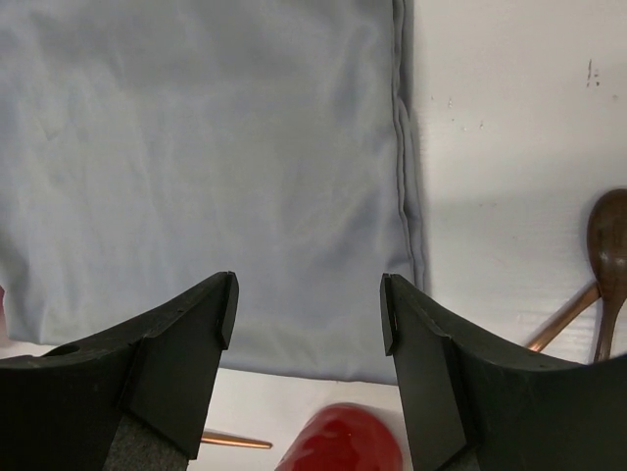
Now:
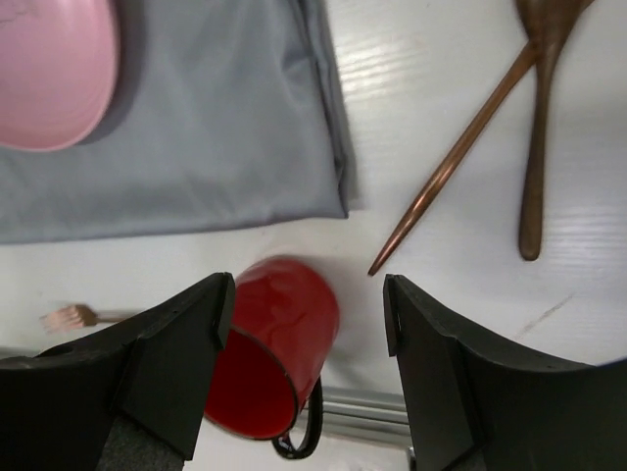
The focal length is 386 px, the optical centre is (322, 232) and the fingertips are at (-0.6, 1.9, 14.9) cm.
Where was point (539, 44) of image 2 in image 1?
[608, 291]
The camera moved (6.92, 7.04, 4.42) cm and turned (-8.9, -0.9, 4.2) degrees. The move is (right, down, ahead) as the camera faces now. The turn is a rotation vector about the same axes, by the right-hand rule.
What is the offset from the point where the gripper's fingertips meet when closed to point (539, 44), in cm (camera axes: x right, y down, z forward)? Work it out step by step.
Same point in image 1: (608, 291)
Lens distortion: small
With the camera's turn undone = (608, 291) rotated by (8.9, 0.9, -4.2) degrees = (617, 210)
Parallax in y = 210 - 44 = 166 px
Pixels from centre = 210 - 232 = -22 px
Depth = (focal length × move down - pixels from centre × move ahead) / parallax = (386 × 7.04 - (-22) × 4.42) / 166 = (2717.44 - (-97.24)) / 166 = 2814.68 / 166 = 17.0 cm
Right of the camera ≈ 9.7 cm
Down from the camera ≈ -8.4 cm
From the fingertips = (right, down, depth) - fingertips = (9.7, -8.4, 17.0) - (-0.6, 1.9, 14.9) = (10.3, -10.3, 2.1) cm
Would closing now pinch that exact spot? no
